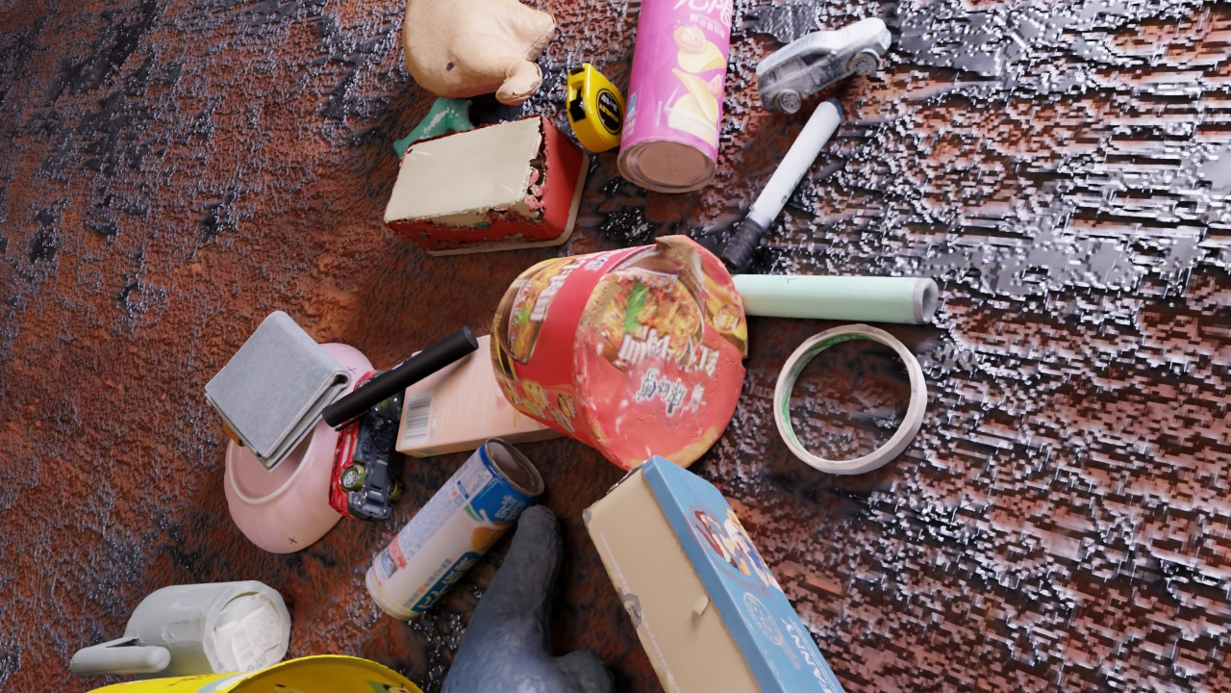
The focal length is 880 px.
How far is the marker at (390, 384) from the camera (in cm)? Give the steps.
Edges: (326, 421), (474, 335)
Actual size across the line of sight ≈ 13.0 cm
Apparent size = √((474 - 326)² + (421 - 335)²) = 171 px
Distance from the camera = focal length · actual size / apparent size = 880 · 13.0 / 171 = 66.9 cm
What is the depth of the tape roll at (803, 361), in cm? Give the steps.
Edges: (773, 399), (926, 399)
Actual size across the line of sight ≈ 8.7 cm
Apparent size = 926 - 773 = 153 px
Distance from the camera = focal length · actual size / apparent size = 880 · 8.7 / 153 = 50.0 cm
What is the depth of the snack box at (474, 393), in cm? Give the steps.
Edges: (398, 433), (560, 434)
Actual size across the line of sight ≈ 12.2 cm
Apparent size = √((560 - 398)² + (434 - 433)²) = 162 px
Distance from the camera = focal length · actual size / apparent size = 880 · 12.2 / 162 = 66.3 cm
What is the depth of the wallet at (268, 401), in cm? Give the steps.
Edges: (321, 346), (233, 438)
Actual size across the line of sight ≈ 10.8 cm
Apparent size = √((321 - 233)² + (438 - 346)²) = 127 px
Distance from the camera = focal length · actual size / apparent size = 880 · 10.8 / 127 = 74.8 cm
